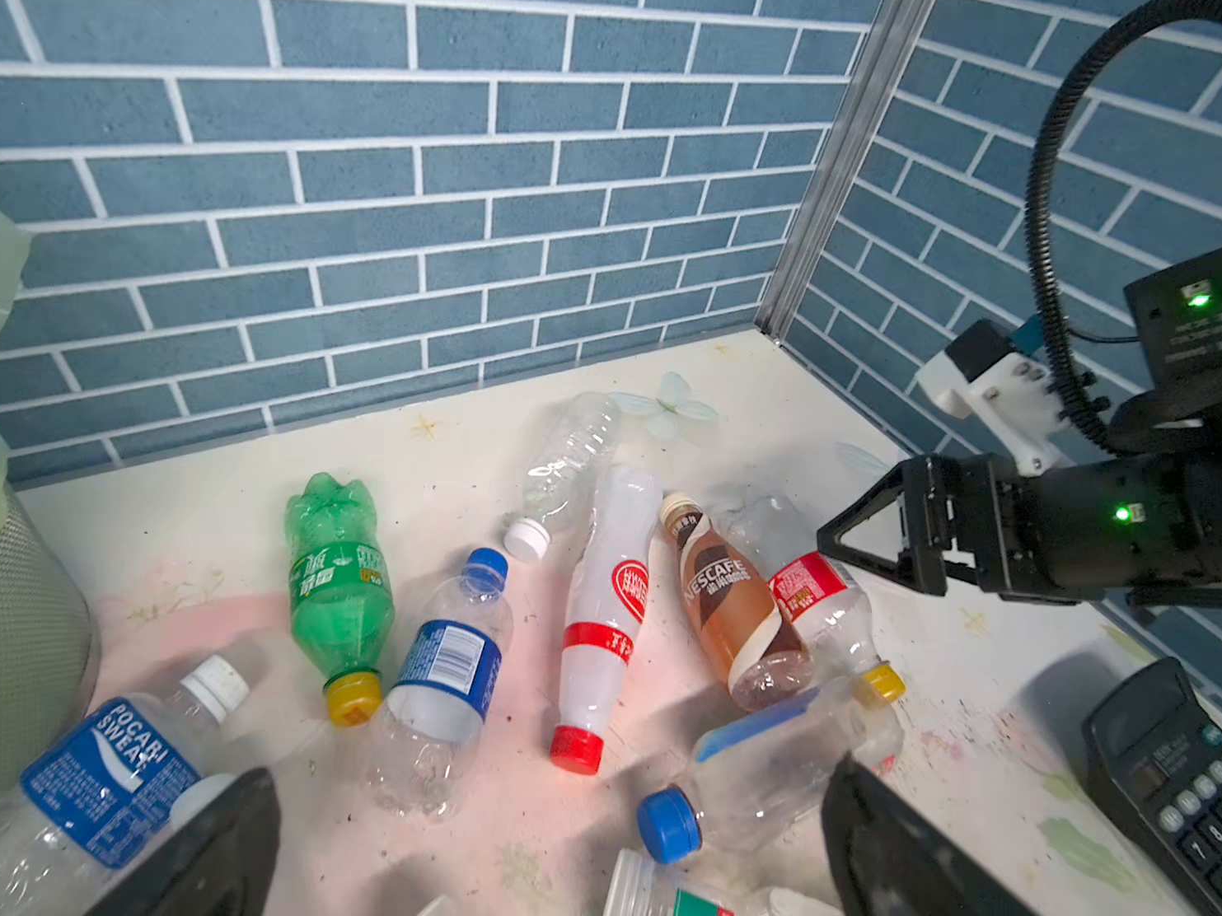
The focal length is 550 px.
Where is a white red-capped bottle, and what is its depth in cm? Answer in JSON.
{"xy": [609, 584], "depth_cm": 37.2}
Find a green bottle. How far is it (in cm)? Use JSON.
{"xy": [340, 598], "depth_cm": 33.7}
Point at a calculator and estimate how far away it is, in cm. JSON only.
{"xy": [1181, 790], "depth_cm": 35.2}
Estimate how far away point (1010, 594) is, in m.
0.276
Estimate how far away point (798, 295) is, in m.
0.745
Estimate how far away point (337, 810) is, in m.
0.314
